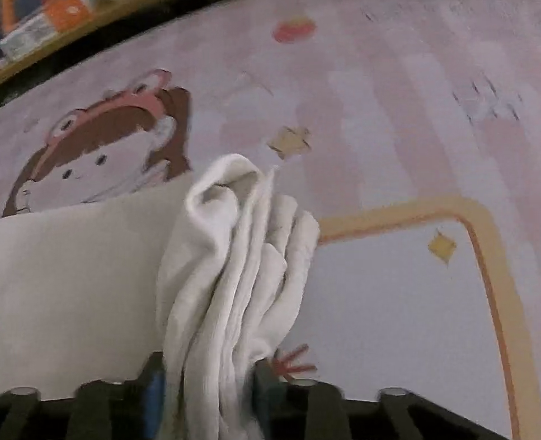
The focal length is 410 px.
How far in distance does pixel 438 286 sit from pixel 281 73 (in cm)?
19.8

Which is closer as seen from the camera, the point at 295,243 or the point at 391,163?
the point at 295,243

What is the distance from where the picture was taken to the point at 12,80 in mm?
557

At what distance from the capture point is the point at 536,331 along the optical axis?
0.489ft

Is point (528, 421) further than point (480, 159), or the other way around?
point (480, 159)

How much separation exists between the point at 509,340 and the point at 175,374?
13.6 centimetres

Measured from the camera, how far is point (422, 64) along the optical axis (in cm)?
26.1

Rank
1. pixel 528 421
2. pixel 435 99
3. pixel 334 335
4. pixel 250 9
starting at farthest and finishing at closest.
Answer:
1. pixel 250 9
2. pixel 435 99
3. pixel 334 335
4. pixel 528 421

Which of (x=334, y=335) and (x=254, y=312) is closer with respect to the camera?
(x=254, y=312)

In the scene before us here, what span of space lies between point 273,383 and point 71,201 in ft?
0.86

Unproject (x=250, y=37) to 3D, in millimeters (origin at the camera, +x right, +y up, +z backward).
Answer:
(-13, 163, -350)

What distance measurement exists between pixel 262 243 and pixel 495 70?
0.703 feet

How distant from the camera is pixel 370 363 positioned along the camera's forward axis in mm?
166

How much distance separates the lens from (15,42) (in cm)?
45.9

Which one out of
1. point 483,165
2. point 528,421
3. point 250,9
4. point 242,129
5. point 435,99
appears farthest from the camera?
point 250,9

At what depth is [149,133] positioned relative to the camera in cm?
31.3

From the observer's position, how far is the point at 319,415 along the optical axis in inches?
3.02

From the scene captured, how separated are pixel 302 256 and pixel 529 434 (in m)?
0.12

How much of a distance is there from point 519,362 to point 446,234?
7.0 cm

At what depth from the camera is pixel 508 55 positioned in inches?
9.55

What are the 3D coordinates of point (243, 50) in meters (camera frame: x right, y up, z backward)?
(-0.019, 0.147, -0.341)

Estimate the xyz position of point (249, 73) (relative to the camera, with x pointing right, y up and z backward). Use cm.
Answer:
(-1.4, 11.6, -31.6)

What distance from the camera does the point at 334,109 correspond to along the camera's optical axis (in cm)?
26.2
